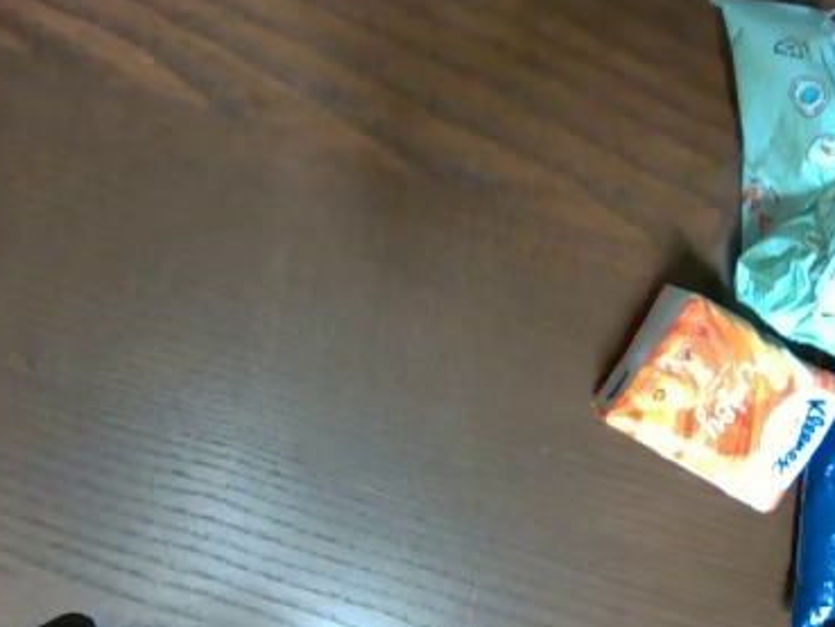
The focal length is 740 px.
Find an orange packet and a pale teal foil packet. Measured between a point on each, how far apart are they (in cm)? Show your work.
Orange packet: pixel (711, 397), depth ~ 24.8 cm
Pale teal foil packet: pixel (833, 80), depth ~ 22.9 cm
Offset across the image ~ 10.4 cm
Depth offset = 24.8 - 22.9 = 1.9 cm
Total distance = sqrt(offset across the image**2 + depth offset**2) = sqrt(10.4**2 + 1.9**2) = 10.6 cm
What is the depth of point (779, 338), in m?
0.270
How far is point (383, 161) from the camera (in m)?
0.256
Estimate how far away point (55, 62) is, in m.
0.243
